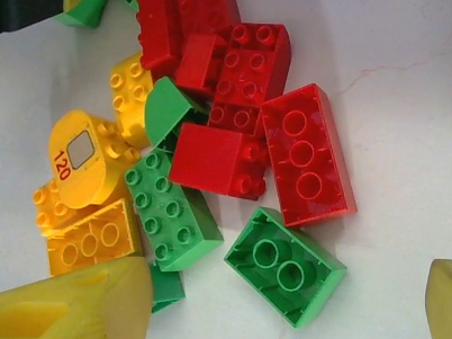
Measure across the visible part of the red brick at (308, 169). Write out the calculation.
Physical span ≈ 6.4 cm
Endpoints: (289, 93), (321, 219)
Span in the image = √((321 - 289)² + (219 - 93)²) = 130 px
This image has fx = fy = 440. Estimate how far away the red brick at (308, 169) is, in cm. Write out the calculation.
Depth = focal length × physical span / span in the image = 440 × 6.4 / 130 = 21.7 cm
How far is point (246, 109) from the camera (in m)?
0.235
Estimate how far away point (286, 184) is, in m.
0.213
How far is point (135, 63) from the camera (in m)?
0.273
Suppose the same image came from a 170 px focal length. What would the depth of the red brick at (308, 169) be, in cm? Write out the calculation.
Depth = focal length × physical span / span in the image = 170 × 6.4 / 130 = 8.4 cm
